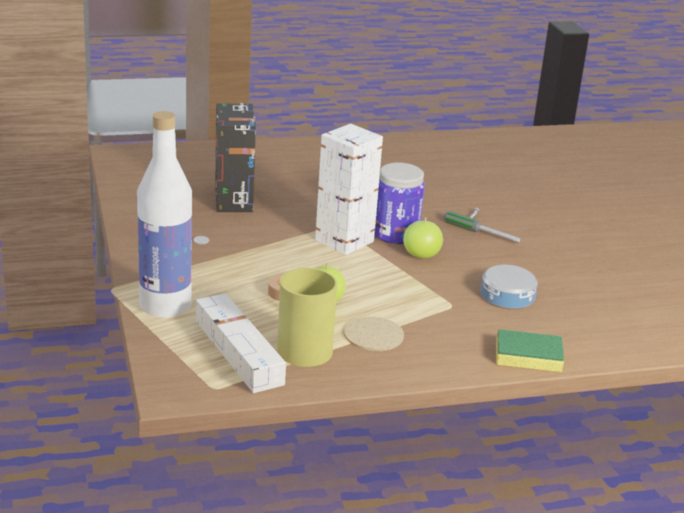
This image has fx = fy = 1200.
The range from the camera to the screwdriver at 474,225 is 2.0 meters.
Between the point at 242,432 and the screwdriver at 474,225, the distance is 1.1 meters.
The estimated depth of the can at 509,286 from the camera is 1.8 meters.
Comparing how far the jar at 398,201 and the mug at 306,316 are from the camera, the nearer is the mug.
